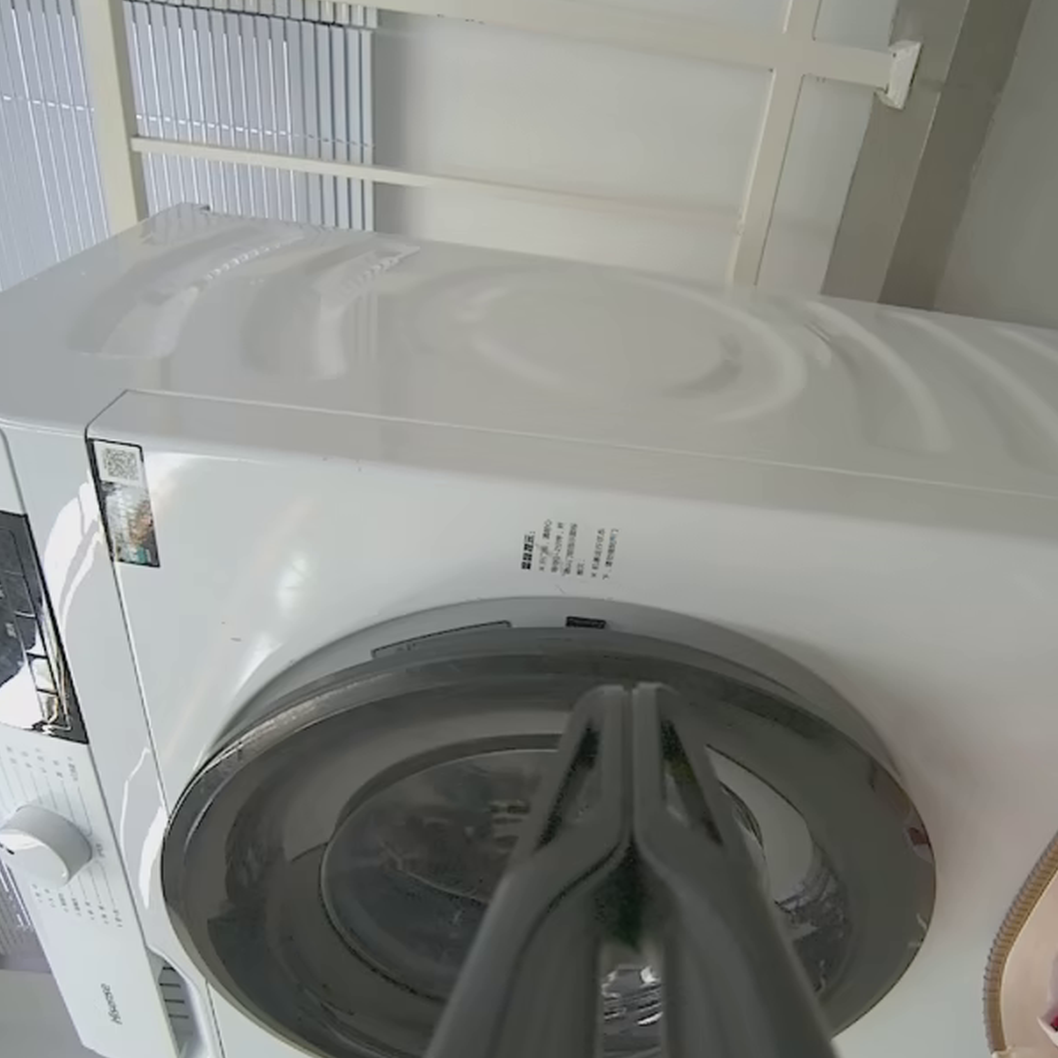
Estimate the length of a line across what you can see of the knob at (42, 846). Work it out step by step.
Real size ≈ 5.4 cm
Edge pixels: (11, 815), (72, 875)
Size in the image = sqrt((72 - 11)^2 + (875 - 815)^2) = 86 px
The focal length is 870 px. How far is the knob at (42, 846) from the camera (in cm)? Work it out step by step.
Depth = focal length * real size / size in the image = 870 * 5.4 / 86 = 54.6 cm
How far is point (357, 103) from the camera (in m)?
1.205
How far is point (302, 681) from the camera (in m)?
0.459
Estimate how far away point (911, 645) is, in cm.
47.9
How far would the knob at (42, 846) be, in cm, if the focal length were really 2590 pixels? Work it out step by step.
Depth = focal length * real size / size in the image = 2590 * 5.4 / 86 = 162.6 cm
